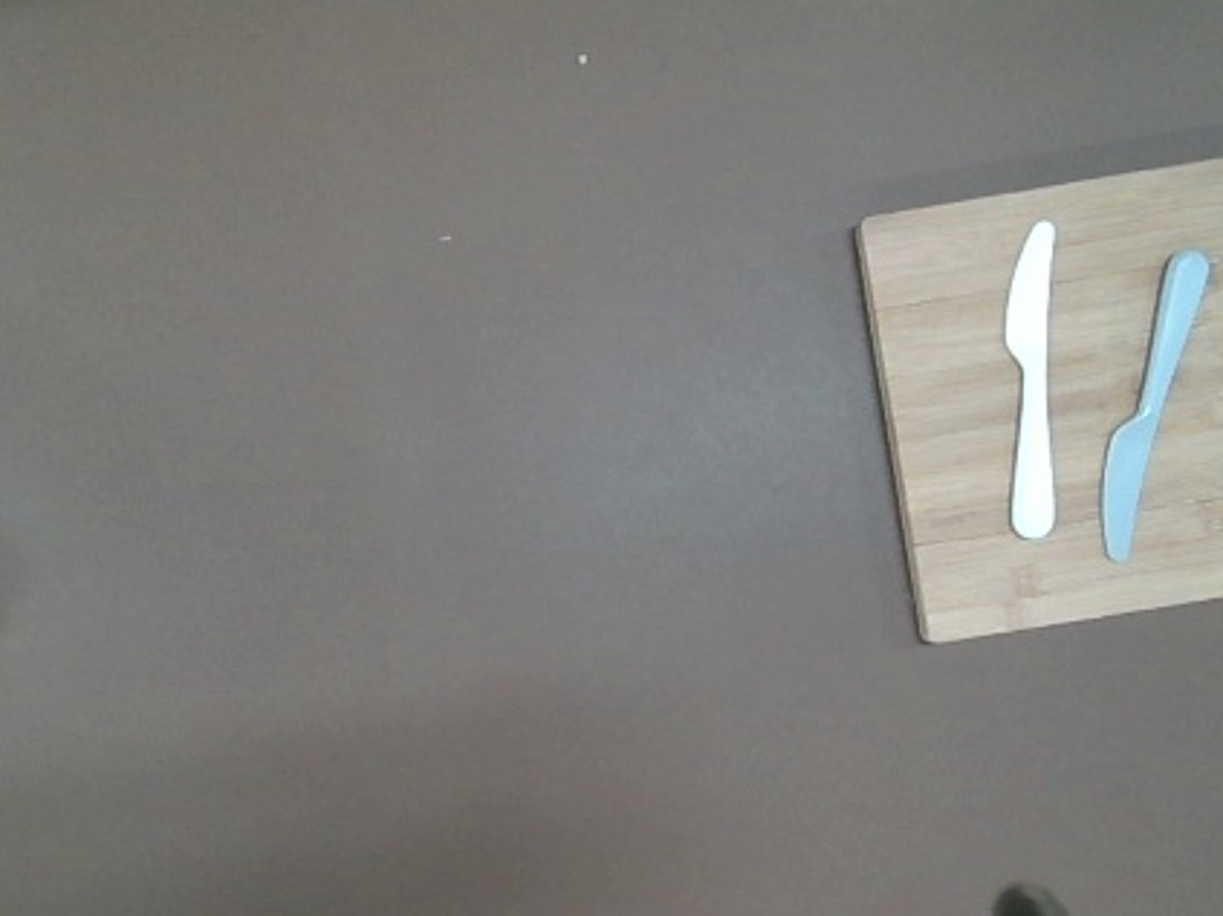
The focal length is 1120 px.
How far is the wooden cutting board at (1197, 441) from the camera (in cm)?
61.9
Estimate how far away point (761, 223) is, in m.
0.631
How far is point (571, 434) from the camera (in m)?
0.634
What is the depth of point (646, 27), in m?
0.631
